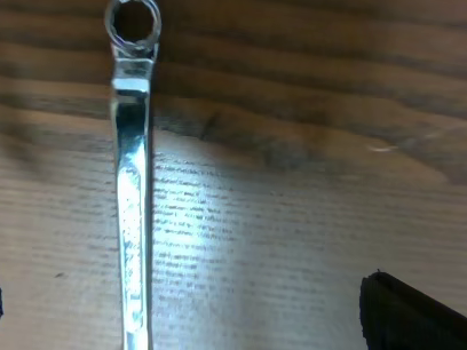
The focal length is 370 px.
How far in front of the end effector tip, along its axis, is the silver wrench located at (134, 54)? 0.037 m from the fingertips.
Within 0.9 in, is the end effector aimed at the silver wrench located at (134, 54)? No.
